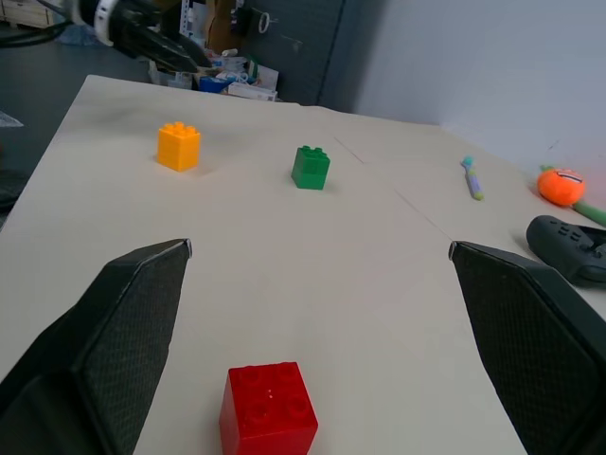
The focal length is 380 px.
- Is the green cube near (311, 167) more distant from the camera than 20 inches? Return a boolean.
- false
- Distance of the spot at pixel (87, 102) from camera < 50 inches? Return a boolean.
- true
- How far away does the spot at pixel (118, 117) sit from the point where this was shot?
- about 18.4 inches
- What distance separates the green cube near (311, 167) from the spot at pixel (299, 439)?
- about 12.0 inches
